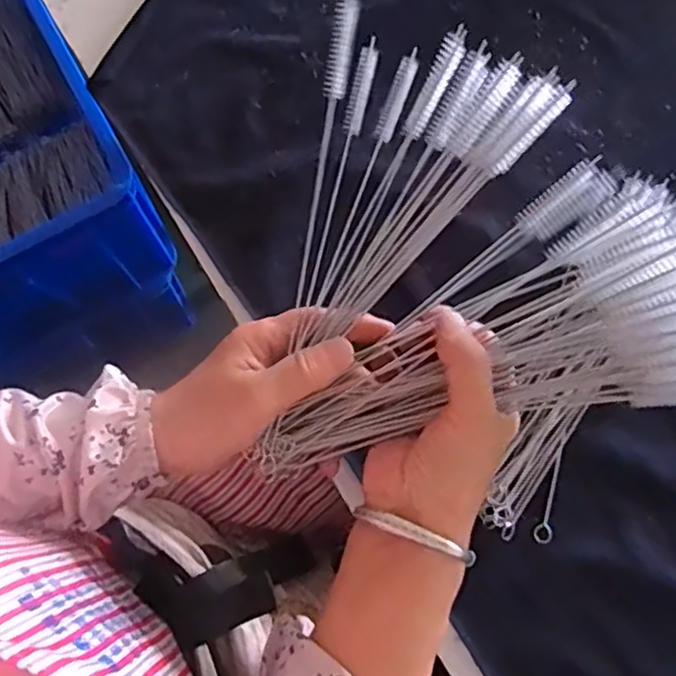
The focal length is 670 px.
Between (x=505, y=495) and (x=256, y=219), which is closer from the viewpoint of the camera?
(x=505, y=495)

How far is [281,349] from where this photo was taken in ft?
1.188

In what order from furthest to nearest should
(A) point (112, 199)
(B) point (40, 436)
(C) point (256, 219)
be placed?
(A) point (112, 199), (C) point (256, 219), (B) point (40, 436)

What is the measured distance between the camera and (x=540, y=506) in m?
0.430

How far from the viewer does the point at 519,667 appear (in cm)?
41.7

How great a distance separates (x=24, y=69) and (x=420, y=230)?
0.864 meters

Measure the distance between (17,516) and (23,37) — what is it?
34.22 inches

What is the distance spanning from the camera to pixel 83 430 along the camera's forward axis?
1.112ft

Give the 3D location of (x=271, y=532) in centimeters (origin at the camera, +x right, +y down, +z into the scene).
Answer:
(-4.8, 13.8, 49.0)

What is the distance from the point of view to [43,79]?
0.974 m

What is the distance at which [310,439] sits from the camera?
1.206 feet

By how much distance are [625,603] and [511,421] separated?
15.2 centimetres

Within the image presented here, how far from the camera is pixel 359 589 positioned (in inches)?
13.31

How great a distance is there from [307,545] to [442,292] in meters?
0.232

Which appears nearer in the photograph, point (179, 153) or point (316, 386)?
point (316, 386)

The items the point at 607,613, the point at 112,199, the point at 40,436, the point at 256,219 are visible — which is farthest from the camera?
the point at 112,199

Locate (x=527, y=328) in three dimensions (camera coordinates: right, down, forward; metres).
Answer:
(0.099, -0.005, 0.358)

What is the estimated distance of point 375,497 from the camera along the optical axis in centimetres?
34.6

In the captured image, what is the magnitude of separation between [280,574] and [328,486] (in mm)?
69

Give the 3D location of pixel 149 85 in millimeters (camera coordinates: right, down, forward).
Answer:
(-146, -196, 503)

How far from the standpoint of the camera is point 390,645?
32.9 cm

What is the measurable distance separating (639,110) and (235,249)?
32.5 cm

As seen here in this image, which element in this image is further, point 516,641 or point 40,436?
point 516,641
